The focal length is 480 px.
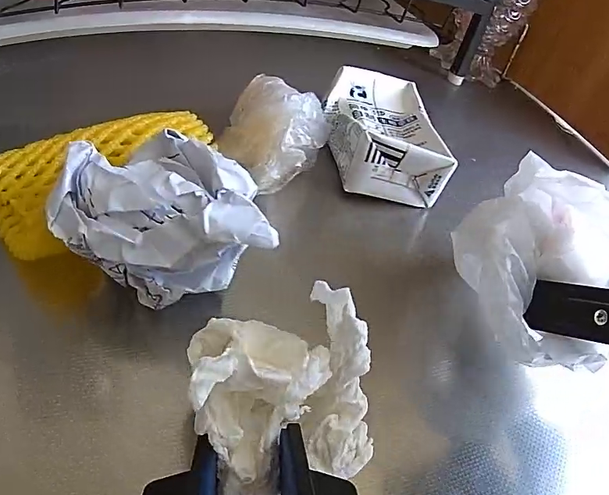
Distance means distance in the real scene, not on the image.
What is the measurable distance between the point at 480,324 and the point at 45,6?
0.940 feet

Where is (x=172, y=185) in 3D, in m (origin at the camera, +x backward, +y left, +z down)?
(-0.133, 0.037, -0.018)

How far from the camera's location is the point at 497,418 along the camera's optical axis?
15.9 centimetres

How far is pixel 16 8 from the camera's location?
226 mm

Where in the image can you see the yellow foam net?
(31, 191)

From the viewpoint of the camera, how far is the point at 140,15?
247mm

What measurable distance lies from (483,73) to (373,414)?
13.31 inches

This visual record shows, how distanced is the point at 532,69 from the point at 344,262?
327 millimetres

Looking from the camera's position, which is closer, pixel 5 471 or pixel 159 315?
pixel 5 471

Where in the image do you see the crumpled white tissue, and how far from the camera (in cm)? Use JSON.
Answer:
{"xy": [275, 379], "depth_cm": 11.2}

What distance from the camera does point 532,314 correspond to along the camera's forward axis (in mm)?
152

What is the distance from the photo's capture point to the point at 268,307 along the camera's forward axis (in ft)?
0.552

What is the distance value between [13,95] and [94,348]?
7.06 inches

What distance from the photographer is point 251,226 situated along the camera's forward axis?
0.135 meters

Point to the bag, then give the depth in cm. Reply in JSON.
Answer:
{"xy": [554, 238], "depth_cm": 14.6}

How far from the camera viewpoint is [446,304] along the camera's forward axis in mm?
191

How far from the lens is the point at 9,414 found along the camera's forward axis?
0.386 ft

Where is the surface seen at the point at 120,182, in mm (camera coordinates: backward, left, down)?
(-128, 51, -19)

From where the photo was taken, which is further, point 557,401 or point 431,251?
point 431,251

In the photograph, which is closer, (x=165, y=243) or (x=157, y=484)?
(x=157, y=484)
